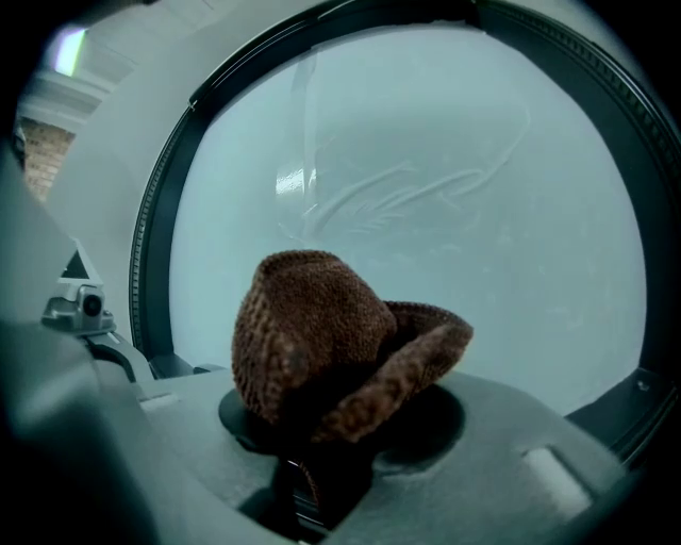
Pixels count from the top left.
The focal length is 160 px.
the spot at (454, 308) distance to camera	8.8 cm
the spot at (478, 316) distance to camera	8.2 cm
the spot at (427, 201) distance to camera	9.9 cm
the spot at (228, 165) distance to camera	20.0 cm
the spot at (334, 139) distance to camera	13.0 cm
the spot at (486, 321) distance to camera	8.0 cm
